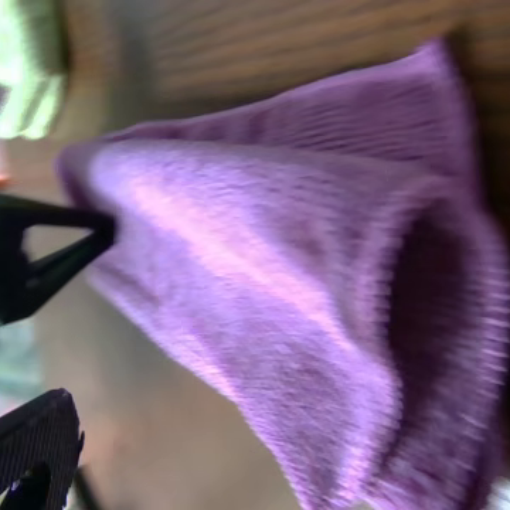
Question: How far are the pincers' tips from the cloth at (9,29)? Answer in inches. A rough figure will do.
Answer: approx. 16 inches

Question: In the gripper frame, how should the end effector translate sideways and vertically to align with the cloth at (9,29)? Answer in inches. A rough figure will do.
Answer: left 9 inches / up 3 inches

